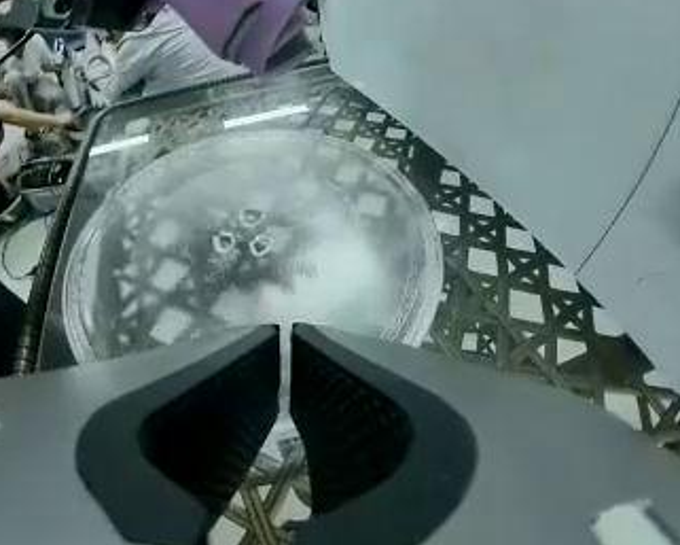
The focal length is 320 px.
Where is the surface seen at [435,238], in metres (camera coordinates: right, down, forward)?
(0.063, -0.020, 0.212)

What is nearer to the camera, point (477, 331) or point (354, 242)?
point (477, 331)

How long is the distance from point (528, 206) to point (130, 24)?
318 mm

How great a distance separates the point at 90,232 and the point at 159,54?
2.951 ft

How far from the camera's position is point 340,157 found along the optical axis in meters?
0.273

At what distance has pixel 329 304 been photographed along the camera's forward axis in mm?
203

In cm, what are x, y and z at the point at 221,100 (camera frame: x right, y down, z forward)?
(-15.1, -21.5, 34.7)

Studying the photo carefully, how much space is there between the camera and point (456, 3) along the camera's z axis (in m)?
0.154

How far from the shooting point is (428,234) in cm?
21.5

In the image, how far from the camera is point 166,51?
0.722 meters

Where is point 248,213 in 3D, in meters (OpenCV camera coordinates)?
(-0.069, -0.043, 0.235)

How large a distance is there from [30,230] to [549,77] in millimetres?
1643

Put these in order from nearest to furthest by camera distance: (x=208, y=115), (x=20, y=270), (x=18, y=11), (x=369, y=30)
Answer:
(x=18, y=11), (x=369, y=30), (x=208, y=115), (x=20, y=270)

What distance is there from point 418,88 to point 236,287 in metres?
0.209

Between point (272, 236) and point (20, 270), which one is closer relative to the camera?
point (272, 236)

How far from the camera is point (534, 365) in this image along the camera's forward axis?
0.182m

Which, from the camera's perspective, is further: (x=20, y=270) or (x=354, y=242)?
(x=20, y=270)

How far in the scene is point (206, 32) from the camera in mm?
139

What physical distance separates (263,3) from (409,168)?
193 mm

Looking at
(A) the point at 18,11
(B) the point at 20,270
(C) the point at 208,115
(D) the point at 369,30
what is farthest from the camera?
(B) the point at 20,270

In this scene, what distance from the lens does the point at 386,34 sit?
0.748 feet

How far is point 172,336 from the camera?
0.605 feet

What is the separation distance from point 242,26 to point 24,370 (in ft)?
0.822
